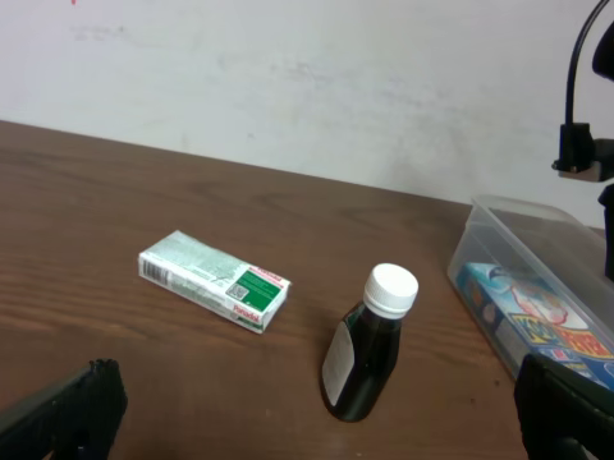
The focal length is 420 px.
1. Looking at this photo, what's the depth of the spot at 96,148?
0.546 meters
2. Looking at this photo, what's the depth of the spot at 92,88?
0.535 meters
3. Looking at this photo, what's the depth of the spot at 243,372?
0.304 meters
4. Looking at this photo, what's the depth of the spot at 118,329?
0.311 meters
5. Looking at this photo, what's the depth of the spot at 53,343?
0.287 meters
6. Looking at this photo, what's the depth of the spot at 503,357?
0.380 meters
